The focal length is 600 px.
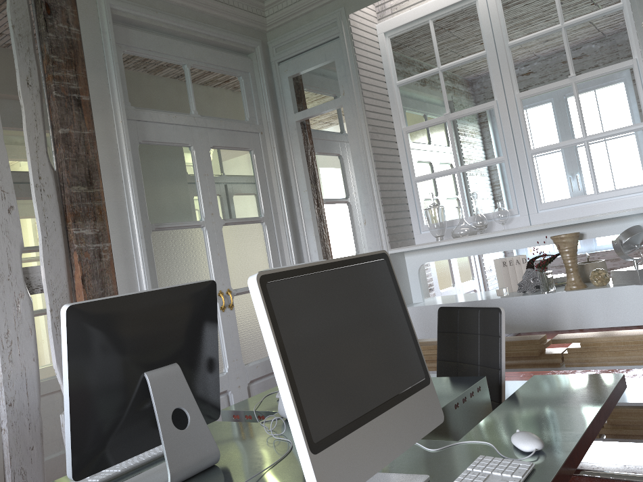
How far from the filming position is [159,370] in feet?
5.15

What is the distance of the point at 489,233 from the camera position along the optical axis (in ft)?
10.5

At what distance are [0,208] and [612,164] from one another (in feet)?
9.68

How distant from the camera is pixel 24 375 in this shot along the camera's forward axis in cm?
243

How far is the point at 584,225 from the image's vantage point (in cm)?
310

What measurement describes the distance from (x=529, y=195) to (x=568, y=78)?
664 millimetres

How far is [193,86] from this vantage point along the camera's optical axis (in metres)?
3.45

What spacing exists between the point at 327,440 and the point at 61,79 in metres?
2.29

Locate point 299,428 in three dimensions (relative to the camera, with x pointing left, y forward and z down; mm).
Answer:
(37, 1035, 320)

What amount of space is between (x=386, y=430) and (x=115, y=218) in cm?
201

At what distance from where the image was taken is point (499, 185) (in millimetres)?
3509

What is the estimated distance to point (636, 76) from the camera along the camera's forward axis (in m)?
3.03

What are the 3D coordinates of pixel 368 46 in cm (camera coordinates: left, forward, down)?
(-30, 374, -123)

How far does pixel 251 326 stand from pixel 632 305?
200 centimetres

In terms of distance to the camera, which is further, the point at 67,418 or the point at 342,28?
the point at 342,28

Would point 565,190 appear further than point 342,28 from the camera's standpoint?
No

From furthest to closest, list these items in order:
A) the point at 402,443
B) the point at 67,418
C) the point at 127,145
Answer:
the point at 127,145 > the point at 67,418 > the point at 402,443

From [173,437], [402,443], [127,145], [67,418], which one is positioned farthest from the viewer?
[127,145]

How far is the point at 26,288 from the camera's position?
8.13 feet

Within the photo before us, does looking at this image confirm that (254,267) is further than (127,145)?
Yes

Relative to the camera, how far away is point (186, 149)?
333 centimetres

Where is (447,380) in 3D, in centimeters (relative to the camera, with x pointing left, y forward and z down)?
(-43, 210, 48)

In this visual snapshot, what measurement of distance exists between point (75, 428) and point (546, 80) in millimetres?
2950
